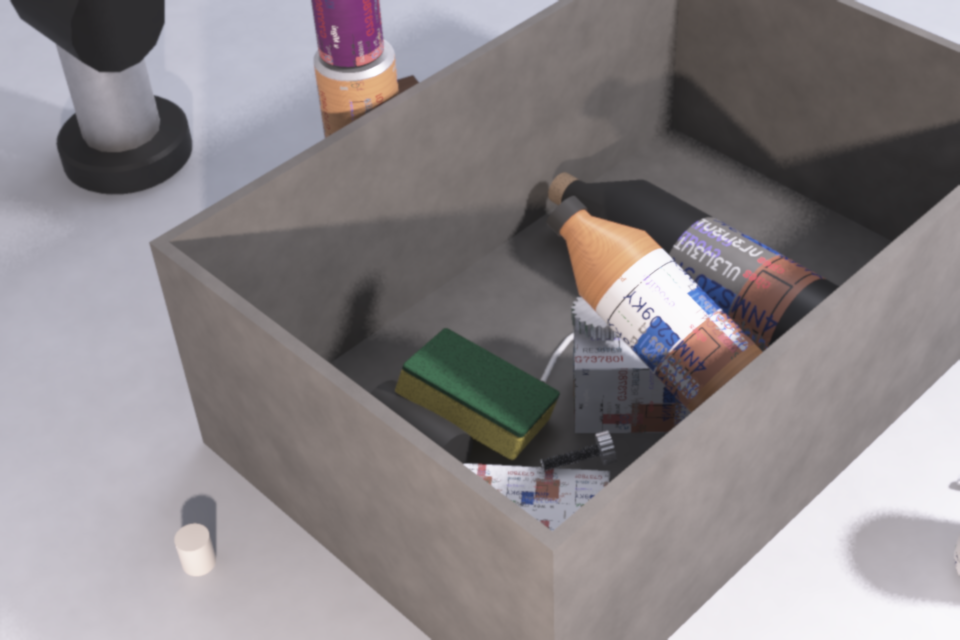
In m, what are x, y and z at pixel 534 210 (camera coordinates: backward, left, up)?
(-1.355, -0.052, 0.104)

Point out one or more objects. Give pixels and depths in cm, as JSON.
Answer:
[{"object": "sponge", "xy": [477, 392], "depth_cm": 113.2}, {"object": "bolt", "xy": [589, 452], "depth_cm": 105.3}]

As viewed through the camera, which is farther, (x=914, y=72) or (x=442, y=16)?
(x=442, y=16)

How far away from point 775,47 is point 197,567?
687 millimetres

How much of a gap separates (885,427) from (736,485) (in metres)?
0.237

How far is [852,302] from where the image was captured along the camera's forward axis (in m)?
0.969

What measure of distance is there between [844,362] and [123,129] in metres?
0.756

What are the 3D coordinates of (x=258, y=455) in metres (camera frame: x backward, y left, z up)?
(-1.101, 0.171, -0.105)

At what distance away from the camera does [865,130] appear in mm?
1275

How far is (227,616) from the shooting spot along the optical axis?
1059 millimetres

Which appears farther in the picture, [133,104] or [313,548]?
[133,104]

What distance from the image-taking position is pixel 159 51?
1.611m

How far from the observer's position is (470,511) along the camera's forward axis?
2.861 feet

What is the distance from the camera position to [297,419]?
1.002 m

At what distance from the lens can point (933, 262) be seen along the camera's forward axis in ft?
3.438

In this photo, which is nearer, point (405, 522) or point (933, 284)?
point (405, 522)

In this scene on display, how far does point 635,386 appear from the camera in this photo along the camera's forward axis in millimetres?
1128

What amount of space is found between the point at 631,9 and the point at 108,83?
501mm
